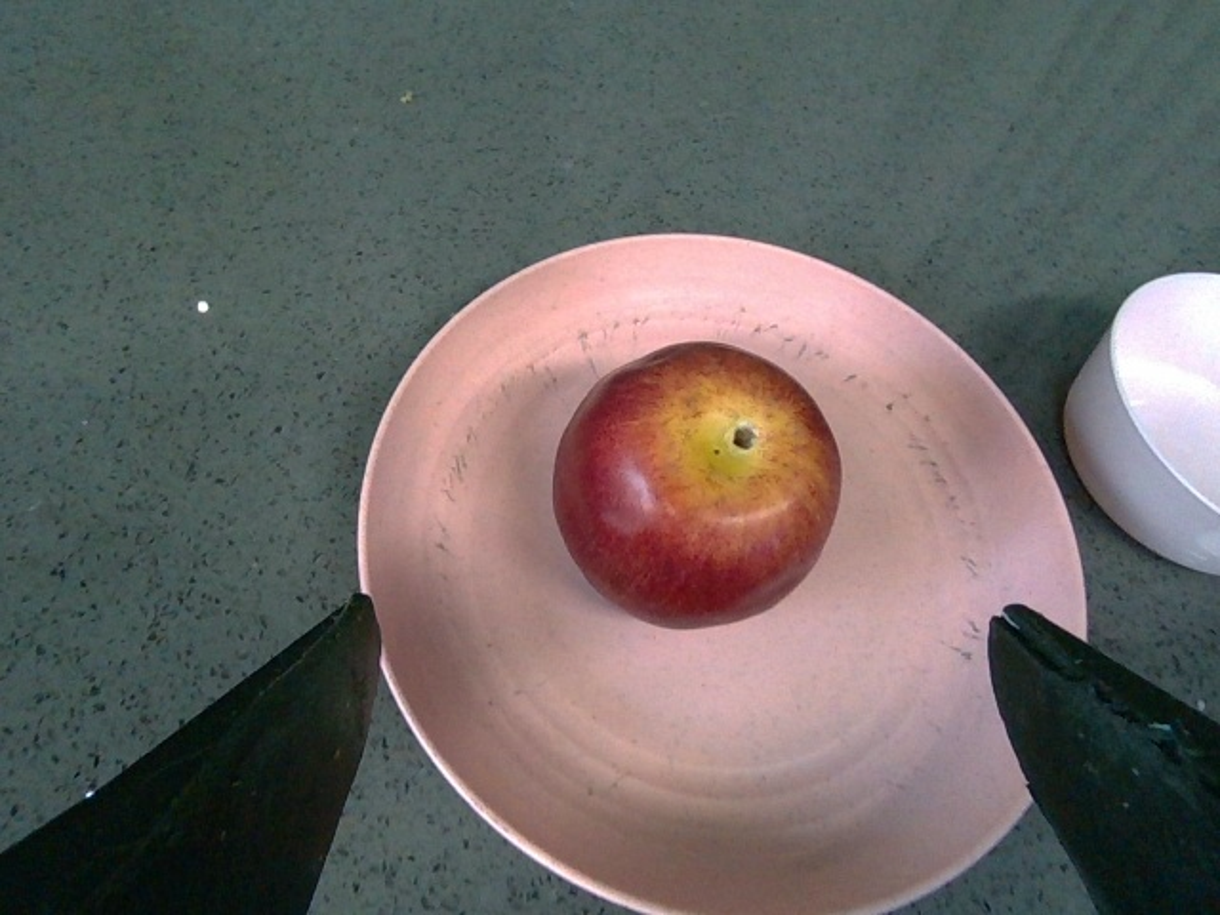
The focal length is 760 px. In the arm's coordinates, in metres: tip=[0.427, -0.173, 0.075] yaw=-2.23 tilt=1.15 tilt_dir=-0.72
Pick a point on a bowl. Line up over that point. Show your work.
Bowl: at (1171, 357)
Spot straight below the gripper: (575, 811)
Gap right in the image ≈ 0.231 m
Gap up in the image ≈ 0.171 m
Image right, in the arm's axes = (cos(yaw), sin(yaw)) = (cos(-2.23), sin(-2.23)) = (-0.612, -0.790)
Image up, in the arm's axes = (-sin(yaw), cos(yaw)) = (0.790, -0.612)
Move = gap right × image right + gap up × image up = 0.231 × (-0.612, -0.790) + 0.171 × (0.790, -0.612) = (-0.006, -0.287) m
New position = tip + move = (0.427, -0.173) + (-0.006, -0.287) = (0.421, -0.460) m
Length of the move = √((-0.006)² + (-0.287)²) = 0.287 m
Lined up to begin with (within 0.02 m)? 0.287 ≥ 0.02, so no
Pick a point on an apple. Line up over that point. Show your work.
Apple: at (696, 458)
Spot straight below the gripper: (575, 811)
Gap right in the image ≈ 0.020 m
Gap up in the image ≈ 0.069 m
Image right, in the arm's axes = (cos(yaw), sin(yaw)) = (cos(-2.23), sin(-2.23)) = (-0.612, -0.790)
Image up, in the arm's axes = (-sin(yaw), cos(yaw)) = (0.790, -0.612)
Move = gap right × image right + gap up × image up = 0.020 × (-0.612, -0.790) + 0.069 × (0.790, -0.612) = (0.042, -0.058) m
New position = tip + move = (0.427, -0.173) + (0.042, -0.058) = (0.469, -0.231) m
Length of the move = √(0.042² + (-0.058)²) = 0.072 m
Lined up to begin with (within 0.02 m)? 0.072 ≥ 0.02, so no
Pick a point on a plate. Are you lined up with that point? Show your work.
Plate: at (803, 757)
Spot straight below the gripper: (575, 811)
Gap right in the image ≈ 0.066 m
Gap up in the image ≈ 0.018 m
Image right, in the arm's axes = (cos(yaw), sin(yaw)) = (cos(-2.23), sin(-2.23)) = (-0.612, -0.790)
Image up, in the arm's axes = (-sin(yaw), cos(yaw)) = (0.790, -0.612)
Move = gap right × image right + gap up × image up = 0.066 × (-0.612, -0.790) + 0.018 × (0.790, -0.612) = (-0.026, -0.063) m
New position = tip + move = (0.427, -0.173) + (-0.026, -0.063) = (0.401, -0.236) m
Length of the move = √((-0.026)² + (-0.063)²) = 0.068 m
Lined up (within 0.02 m)? 0.068 ≥ 0.02, so no
